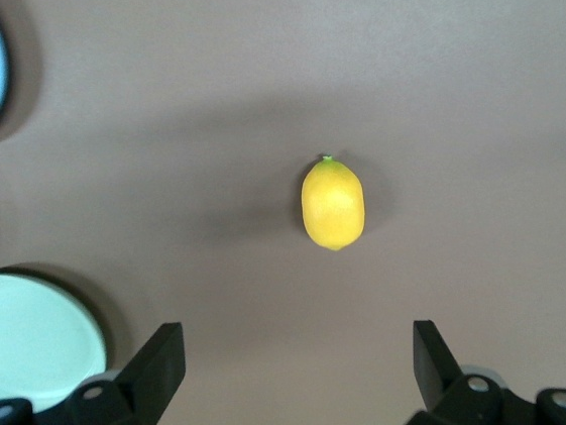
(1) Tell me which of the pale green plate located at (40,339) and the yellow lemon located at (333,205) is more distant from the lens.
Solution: The farther one is the pale green plate.
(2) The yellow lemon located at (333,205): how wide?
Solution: It's about 5.9 centimeters across.
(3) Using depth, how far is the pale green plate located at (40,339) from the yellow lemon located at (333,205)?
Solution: roughly 39.1 centimeters
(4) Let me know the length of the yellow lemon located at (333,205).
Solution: Looks like 8.7 centimeters.
